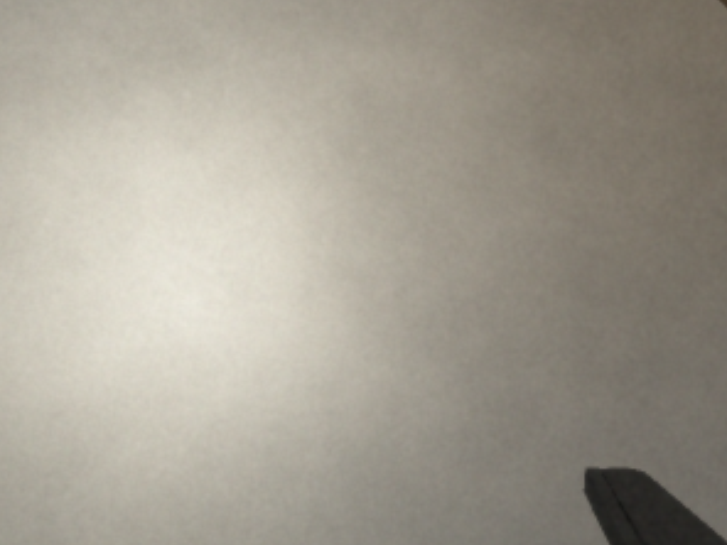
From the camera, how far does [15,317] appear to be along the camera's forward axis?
22.3 cm

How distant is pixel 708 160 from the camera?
292 millimetres

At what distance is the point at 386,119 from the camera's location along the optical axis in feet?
0.895

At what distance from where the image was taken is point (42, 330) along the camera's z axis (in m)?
0.223

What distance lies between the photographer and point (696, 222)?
279mm
